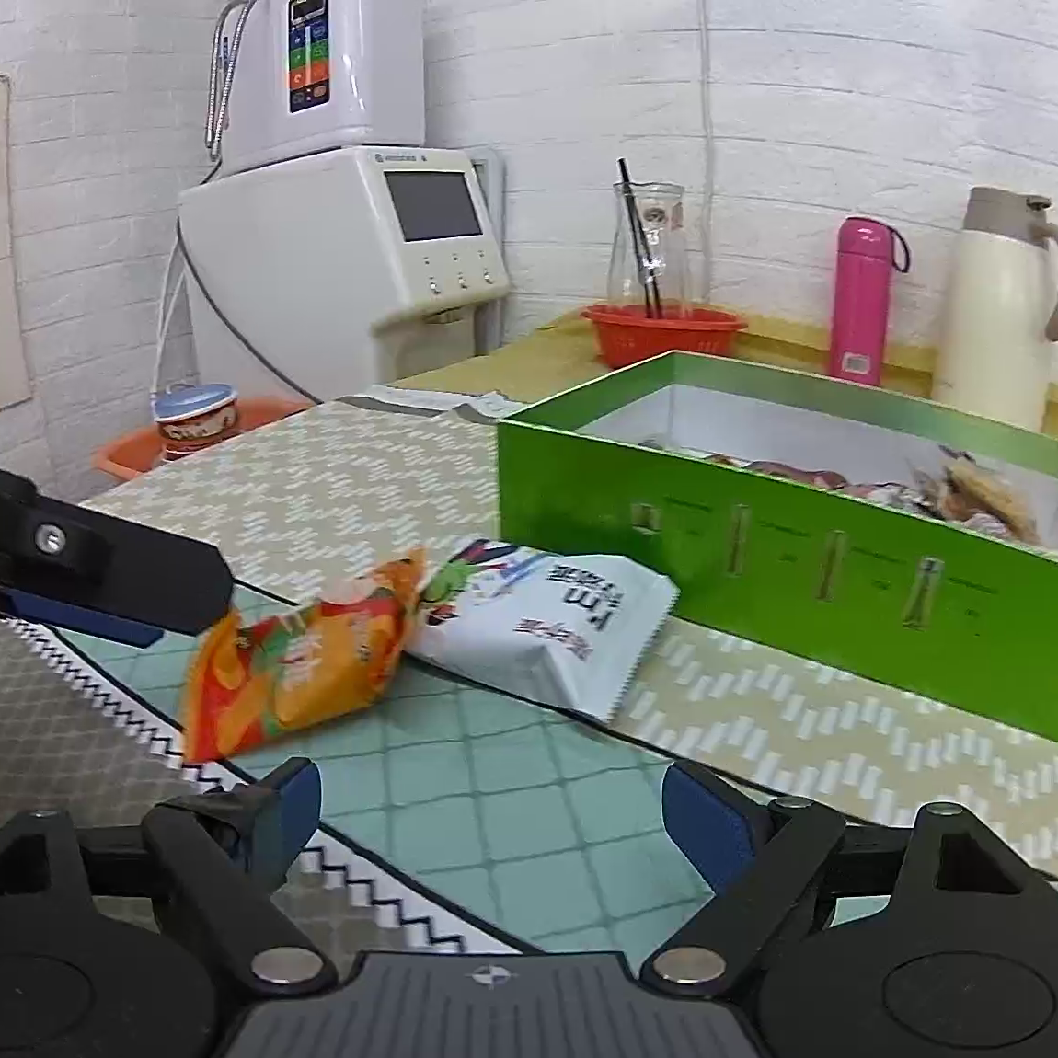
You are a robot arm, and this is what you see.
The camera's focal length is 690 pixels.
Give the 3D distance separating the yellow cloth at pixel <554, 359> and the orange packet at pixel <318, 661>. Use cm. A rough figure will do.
~61 centimetres
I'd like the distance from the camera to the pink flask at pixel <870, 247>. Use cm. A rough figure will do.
I'd estimate 57 centimetres.
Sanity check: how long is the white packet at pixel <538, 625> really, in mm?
87 millimetres, roughly.
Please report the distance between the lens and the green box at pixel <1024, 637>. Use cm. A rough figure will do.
19 centimetres.
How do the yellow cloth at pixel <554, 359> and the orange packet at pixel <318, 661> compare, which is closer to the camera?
The orange packet is closest.
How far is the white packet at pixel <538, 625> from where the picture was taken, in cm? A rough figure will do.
Close to 23 centimetres.
